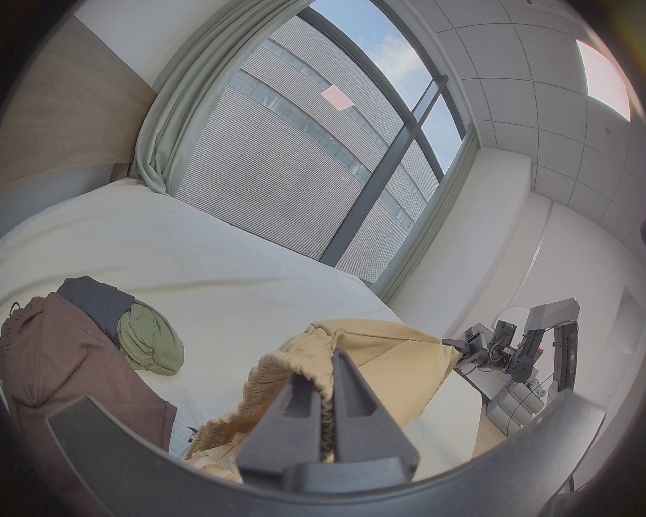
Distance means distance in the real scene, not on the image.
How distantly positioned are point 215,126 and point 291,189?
0.658 m

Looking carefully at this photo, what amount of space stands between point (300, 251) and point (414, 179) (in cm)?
138.7

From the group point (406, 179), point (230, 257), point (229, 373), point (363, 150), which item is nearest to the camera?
point (229, 373)

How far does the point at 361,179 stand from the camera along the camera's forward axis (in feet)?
4.731

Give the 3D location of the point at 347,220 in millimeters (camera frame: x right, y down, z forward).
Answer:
(218, -340, 1528)

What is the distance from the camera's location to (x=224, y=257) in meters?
0.602

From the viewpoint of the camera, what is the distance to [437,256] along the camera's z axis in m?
1.865

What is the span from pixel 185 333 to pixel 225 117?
45.09 inches

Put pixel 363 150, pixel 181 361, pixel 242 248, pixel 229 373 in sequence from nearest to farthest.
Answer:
pixel 181 361
pixel 229 373
pixel 242 248
pixel 363 150

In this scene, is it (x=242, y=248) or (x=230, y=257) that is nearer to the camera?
(x=230, y=257)

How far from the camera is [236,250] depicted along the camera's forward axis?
2.348 feet

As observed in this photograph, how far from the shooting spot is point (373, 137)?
4.216ft

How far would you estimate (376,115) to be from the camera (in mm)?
1193

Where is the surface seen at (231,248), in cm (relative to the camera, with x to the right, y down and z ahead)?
(-39.4, -4.4, 70.0)

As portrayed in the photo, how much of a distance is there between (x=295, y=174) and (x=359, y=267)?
42.27 inches

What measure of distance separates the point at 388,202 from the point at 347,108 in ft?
2.939

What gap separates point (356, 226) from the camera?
146.7 centimetres

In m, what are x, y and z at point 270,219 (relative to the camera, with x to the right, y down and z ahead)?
(-0.384, -0.284, 1.227)

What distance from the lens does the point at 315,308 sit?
0.680 meters

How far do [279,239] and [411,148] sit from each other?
5.014 ft

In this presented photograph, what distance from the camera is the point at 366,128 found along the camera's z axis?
121.5 cm

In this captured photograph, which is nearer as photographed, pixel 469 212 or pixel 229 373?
pixel 229 373
